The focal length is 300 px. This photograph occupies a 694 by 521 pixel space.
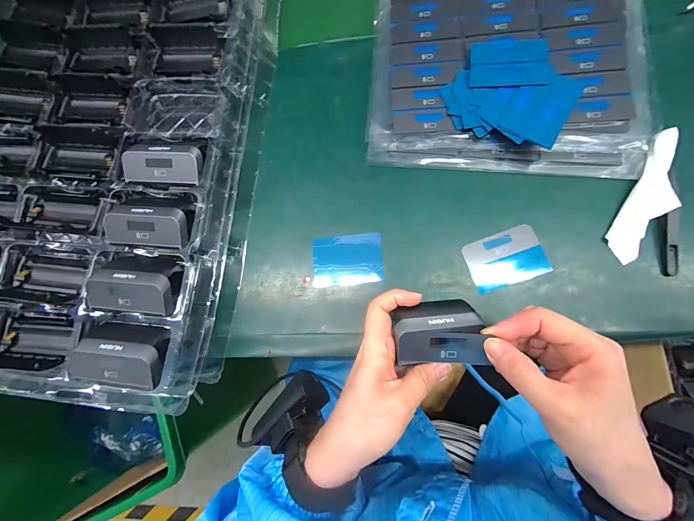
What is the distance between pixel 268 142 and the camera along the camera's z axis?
1.114 feet

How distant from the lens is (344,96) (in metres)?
0.337

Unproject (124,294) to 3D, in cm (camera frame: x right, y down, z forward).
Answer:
(-19.0, 2.9, 25.4)

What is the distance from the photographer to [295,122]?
0.337 metres

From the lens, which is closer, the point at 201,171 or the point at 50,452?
the point at 201,171

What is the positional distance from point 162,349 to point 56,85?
0.306 m

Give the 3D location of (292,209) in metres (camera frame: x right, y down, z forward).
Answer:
(-0.058, -0.054, 0.317)

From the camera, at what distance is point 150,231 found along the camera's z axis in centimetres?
25.9

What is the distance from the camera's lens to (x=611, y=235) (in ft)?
0.914

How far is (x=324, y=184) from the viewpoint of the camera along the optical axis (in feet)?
1.048

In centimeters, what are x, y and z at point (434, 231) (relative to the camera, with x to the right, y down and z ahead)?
(8.9, -2.9, 30.1)

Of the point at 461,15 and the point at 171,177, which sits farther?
the point at 461,15

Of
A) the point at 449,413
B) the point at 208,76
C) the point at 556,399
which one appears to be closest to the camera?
the point at 556,399

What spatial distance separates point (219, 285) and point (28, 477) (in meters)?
0.795

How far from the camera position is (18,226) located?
0.289 meters

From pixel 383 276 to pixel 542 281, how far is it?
14.8 cm

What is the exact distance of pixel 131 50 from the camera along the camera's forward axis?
0.315 meters

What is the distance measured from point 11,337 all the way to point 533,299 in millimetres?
490

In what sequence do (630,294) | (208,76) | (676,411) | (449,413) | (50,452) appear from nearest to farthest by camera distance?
(676,411) < (630,294) < (208,76) < (449,413) < (50,452)

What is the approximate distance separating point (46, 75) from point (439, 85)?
399 mm

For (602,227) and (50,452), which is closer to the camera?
(602,227)

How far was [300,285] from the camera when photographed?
0.306m

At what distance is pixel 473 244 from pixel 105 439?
0.977m
